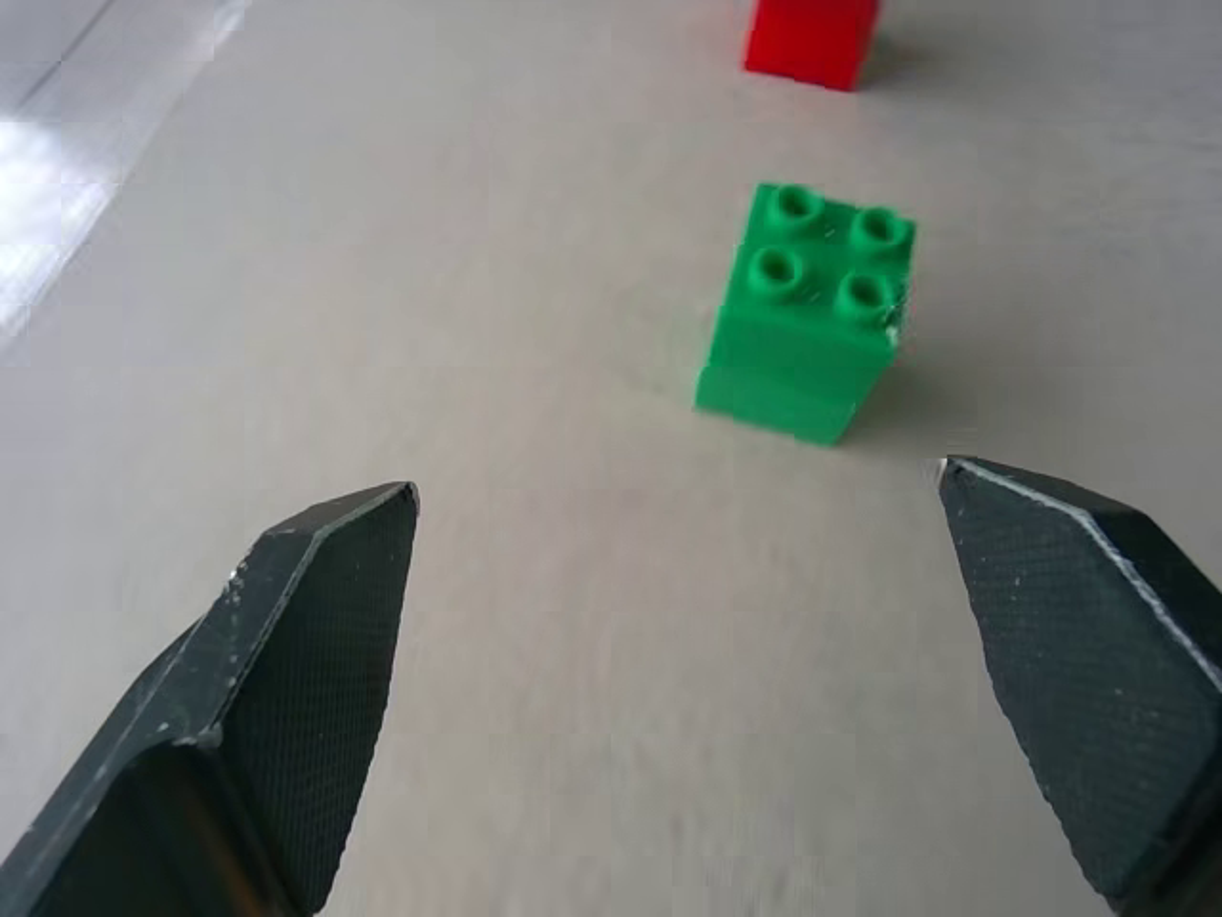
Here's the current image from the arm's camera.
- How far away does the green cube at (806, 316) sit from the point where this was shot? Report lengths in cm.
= 13.2
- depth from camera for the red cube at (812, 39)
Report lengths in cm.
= 19.4
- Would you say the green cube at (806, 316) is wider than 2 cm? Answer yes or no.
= Yes.
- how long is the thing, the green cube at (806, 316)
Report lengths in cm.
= 4.6
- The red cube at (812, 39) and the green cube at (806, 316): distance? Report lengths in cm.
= 10.6
